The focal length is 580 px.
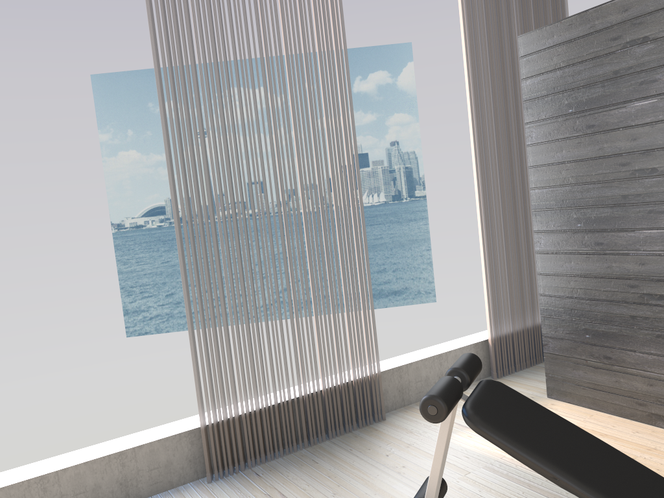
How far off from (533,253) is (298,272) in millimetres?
28833

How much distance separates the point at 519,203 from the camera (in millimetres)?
4005

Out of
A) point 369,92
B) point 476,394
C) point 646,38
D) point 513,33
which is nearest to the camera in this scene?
point 476,394

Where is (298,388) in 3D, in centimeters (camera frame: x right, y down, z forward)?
(-18, 75, 310)

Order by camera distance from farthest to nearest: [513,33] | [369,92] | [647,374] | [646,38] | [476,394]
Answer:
[369,92], [513,33], [647,374], [646,38], [476,394]

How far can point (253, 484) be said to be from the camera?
277cm

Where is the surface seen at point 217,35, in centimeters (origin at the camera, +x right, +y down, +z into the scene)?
(-56, -105, 284)

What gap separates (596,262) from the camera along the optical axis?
10.1 feet

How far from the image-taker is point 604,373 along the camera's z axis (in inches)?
123

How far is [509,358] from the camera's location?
397cm

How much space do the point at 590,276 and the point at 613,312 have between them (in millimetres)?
220

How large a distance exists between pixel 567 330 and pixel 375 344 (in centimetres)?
110

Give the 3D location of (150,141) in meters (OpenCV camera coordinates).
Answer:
(-10.04, -5.95, 31.87)

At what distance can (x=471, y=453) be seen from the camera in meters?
2.85

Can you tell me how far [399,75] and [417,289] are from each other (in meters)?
12.1

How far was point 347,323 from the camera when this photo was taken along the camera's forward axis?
10.8ft

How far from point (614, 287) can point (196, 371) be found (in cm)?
218

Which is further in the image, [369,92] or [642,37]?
[369,92]

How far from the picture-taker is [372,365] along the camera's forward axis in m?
3.42

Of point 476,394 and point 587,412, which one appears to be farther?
point 587,412

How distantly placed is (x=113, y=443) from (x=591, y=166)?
280 centimetres

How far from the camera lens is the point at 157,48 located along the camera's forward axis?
2714mm

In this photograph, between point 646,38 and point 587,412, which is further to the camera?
point 587,412
